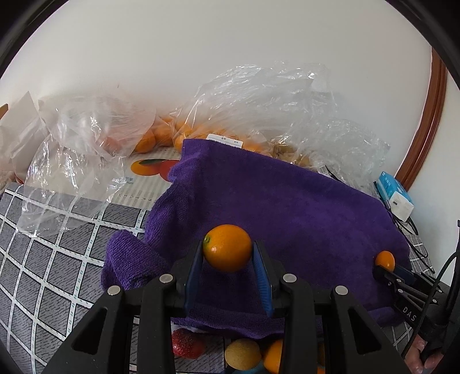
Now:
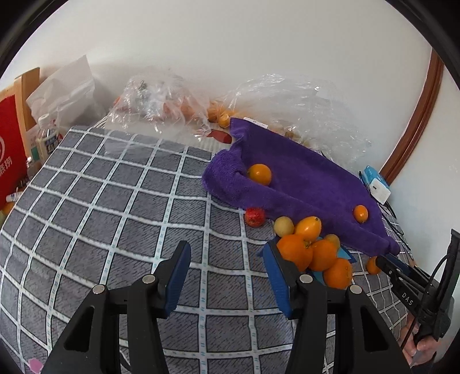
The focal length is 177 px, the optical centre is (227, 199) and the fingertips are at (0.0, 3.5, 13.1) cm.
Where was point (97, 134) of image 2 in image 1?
[22, 196]
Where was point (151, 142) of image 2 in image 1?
[64, 205]
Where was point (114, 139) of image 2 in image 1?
[33, 203]
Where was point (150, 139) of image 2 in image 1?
[65, 199]
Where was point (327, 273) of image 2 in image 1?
out of view
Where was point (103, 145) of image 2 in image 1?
[24, 212]
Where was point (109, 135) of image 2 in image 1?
[29, 197]
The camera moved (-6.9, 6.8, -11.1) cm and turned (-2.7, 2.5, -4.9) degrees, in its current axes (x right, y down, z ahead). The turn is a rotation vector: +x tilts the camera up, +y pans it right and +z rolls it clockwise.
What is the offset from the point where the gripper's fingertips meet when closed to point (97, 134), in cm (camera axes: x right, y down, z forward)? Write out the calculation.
Same point in image 1: (22, 196)
Lens distortion: too large to triangulate
Depth ≈ 20.5 cm
Right of the camera ≈ -20.0 cm
Down from the camera ≈ -10.1 cm
From the fingertips = (right, down, depth) − fingertips = (-20.0, -10.1, 20.5) − (0.0, 3.5, 13.1) = (-20.0, -13.6, 7.4) cm
Would closing now pinch that exact spot? no
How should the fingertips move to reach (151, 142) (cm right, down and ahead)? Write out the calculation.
Same point in image 1: (64, 205)
Lens distortion: too large to triangulate
Depth ≈ 23.3 cm
Right of the camera ≈ -11.1 cm
Down from the camera ≈ -8.3 cm
From the fingertips = (right, down, depth) − fingertips = (-11.1, -8.3, 23.3) − (0.0, 3.5, 13.1) = (-11.1, -11.8, 10.2) cm
Would closing now pinch that exact spot? no
